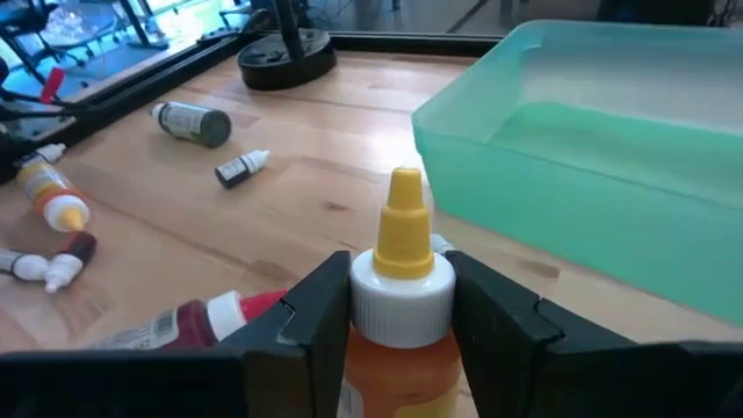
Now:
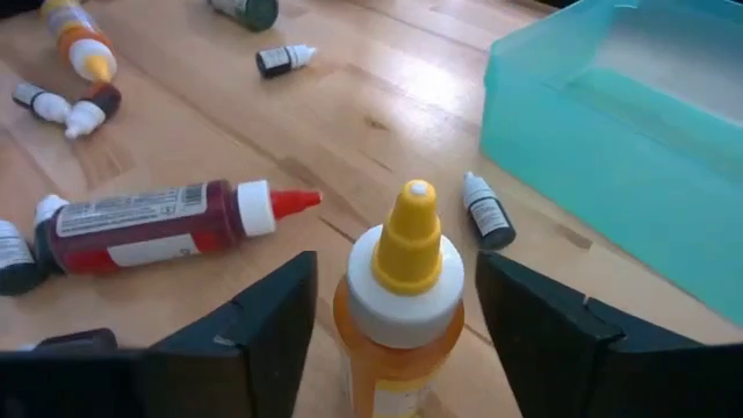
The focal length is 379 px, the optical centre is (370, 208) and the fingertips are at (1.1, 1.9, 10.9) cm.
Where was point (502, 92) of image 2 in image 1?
[434, 155]
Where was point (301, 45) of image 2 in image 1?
[254, 151]
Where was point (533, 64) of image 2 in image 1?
[462, 119]
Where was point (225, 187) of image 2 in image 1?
[196, 307]
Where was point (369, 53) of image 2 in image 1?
[320, 142]
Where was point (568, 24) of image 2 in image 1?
[482, 76]
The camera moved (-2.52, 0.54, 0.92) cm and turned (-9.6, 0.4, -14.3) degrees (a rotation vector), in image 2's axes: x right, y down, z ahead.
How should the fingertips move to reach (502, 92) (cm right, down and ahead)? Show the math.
In image 1: (434, 155)
Lens distortion: small
Corrected for the turn = (434, 155) rotated by (9.6, -0.4, 14.3) degrees = (453, 107)
Disparity in x = 453 - 502 = -49 px
Pixels from centre = 453 - 370 = 83 px
Depth = (focal length × move right - pixels from centre × move ahead) / disparity = (379 × (-2.52) - 83 × 0.92) / (-49) = (-955.08 - 76.36) / (-49) = -1031.44 / (-49) = 21.0 cm
Right of the camera = (x - centre x) × depth / focal length = (502 - 370) × 21.0 / 379 = 7.3 cm
Down from the camera = (y - centre y) × depth / focal length = (92 - 208) × 21.0 / 379 = -6.4 cm
From the fingertips = (right, down, depth) - fingertips = (7.3, -6.4, 21.0) - (1.1, 1.9, 10.9) = (6.2, -8.3, 10.1) cm
If I closed now, would that point be between the fingertips? no
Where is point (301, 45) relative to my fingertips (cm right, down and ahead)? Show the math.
In image 1: (254, 151)
Lens distortion: small
Corrected for the turn = (254, 151) rotated by (9.6, -0.4, 14.3) degrees = (272, 55)
Disparity in x = 272 - 301 = -29 px
Pixels from centre = 272 - 370 = -98 px
Depth = (focal length × move right - pixels from centre × move ahead) / disparity = (379 × (-2.52) - (-98) × 0.92) / (-29) = (-955.08 - (-90.16)) / (-29) = -864.92 / (-29) = 29.8 cm
Right of the camera = (x - centre x) × depth / focal length = (301 - 370) × 29.8 / 379 = -5.4 cm
Down from the camera = (y - centre y) × depth / focal length = (45 - 208) × 29.8 / 379 = -12.8 cm
From the fingertips = (right, down, depth) - fingertips = (-5.4, -12.8, 29.8) - (1.1, 1.9, 10.9) = (-6.5, -14.7, 18.9) cm
If I closed now, would that point be between the fingertips? no
